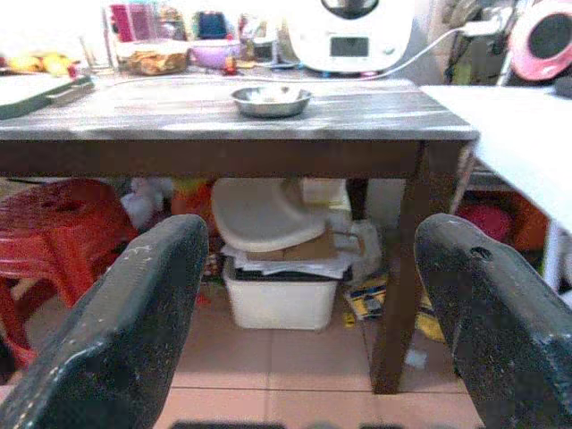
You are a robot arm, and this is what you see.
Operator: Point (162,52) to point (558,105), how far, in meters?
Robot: 0.81 meters
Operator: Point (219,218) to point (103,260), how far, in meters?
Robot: 0.32 meters
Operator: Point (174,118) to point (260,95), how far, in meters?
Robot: 0.15 meters
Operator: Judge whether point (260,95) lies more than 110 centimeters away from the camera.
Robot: nope
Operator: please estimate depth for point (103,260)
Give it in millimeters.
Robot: 890 millimeters
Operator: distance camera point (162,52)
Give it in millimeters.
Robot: 845 millimeters
